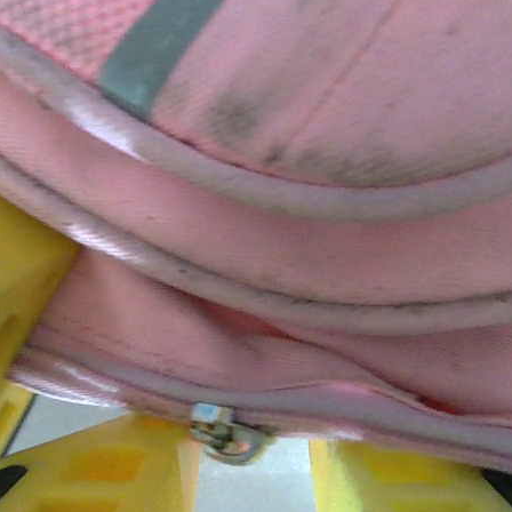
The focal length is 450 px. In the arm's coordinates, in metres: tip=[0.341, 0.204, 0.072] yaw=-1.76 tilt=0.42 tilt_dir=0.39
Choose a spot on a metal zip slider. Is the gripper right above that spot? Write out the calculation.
Metal zip slider: at (225, 430)
Spot straight below the gripper: (258, 421)
Offset right in the image ≈ -0.001 m
Offset up in the image ≈ 0.008 m
Image right, in the arm's axes = (cos(yaw), sin(yaw)) = (cos(-1.76), sin(-1.76)) = (-0.188, -0.982)
Image up, in the arm's axes = (-sin(yaw), cos(yaw)) = (0.982, -0.188)
Move = offset right × image right + offset up × image up = -0.001 × (-0.188, -0.982) + 0.008 × (0.982, -0.188) = (0.008, -0.001) m
Goal = tip + move = (0.341, 0.204) + (0.008, -0.001) = (0.349, 0.203) m
Length of the move = √(0.008² + (-0.001)²) = 0.008 m
Lined up (within 0.02 m)? 0.008 < 0.02, so yes
